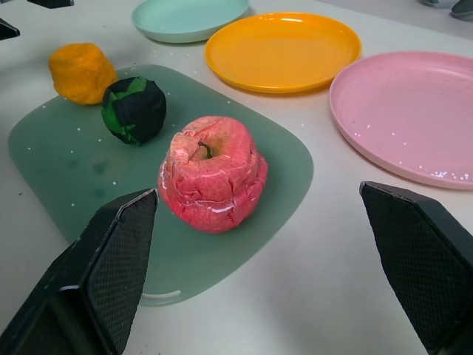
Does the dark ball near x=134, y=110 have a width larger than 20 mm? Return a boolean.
true
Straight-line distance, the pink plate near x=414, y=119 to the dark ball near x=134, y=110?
around 265 mm
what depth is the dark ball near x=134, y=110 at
around 256 mm
